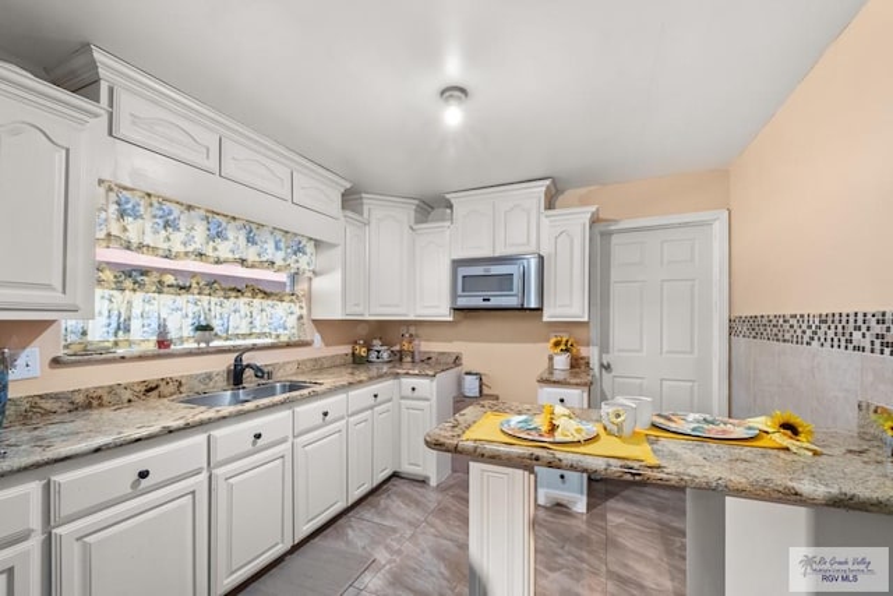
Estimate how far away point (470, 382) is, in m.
3.23
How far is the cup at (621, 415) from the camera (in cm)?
108.5
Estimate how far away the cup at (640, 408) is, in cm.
113.8
